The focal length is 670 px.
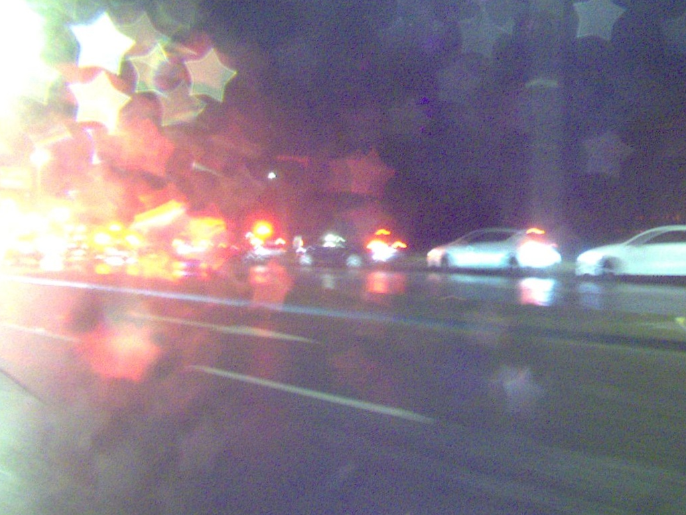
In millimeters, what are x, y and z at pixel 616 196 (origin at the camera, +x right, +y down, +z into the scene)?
(13353, -2880, 31483)

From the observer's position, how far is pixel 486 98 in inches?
1452

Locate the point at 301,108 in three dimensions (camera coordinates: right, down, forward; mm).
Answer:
(-2376, -8280, 38176)

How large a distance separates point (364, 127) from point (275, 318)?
1346 inches

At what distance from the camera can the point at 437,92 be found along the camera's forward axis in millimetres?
44437

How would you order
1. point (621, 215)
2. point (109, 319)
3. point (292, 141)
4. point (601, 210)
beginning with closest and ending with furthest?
point (109, 319) < point (621, 215) < point (601, 210) < point (292, 141)

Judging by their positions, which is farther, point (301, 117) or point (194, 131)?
point (194, 131)

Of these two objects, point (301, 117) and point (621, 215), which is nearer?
point (621, 215)

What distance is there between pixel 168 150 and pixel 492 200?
21.4m

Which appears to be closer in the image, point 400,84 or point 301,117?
point 301,117

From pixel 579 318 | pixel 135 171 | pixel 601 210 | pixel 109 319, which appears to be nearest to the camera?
pixel 579 318

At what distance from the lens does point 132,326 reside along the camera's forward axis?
11.4 m

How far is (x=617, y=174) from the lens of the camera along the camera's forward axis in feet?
106

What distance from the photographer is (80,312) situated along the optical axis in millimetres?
13204

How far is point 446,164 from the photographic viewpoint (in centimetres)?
4574

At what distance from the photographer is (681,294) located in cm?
1555

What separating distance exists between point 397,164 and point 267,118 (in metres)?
11.6

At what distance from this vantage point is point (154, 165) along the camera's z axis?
144 feet

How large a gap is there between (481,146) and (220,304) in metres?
25.5

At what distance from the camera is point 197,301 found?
13.7 m

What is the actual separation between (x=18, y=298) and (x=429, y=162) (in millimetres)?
30994

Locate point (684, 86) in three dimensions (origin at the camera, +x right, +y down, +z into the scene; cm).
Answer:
(1582, -765, 2931)

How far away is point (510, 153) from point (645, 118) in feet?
27.1
